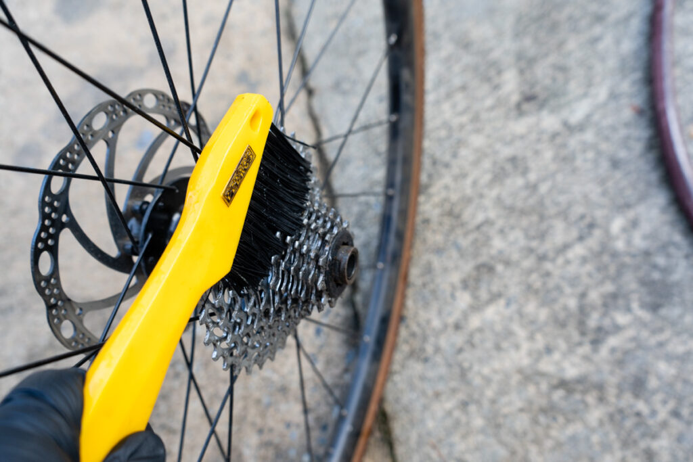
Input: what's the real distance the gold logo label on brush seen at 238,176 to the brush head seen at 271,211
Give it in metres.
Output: ~0.035 metres
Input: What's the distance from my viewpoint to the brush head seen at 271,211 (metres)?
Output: ~0.346 metres
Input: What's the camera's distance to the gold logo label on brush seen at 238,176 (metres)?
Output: ~0.317 metres
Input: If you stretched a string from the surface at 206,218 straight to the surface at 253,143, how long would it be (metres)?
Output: ~0.046 metres
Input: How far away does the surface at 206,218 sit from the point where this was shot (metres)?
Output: ~0.305 metres
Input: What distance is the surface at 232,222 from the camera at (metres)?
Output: ~0.318 metres
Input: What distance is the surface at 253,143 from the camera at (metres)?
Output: ~0.324 metres
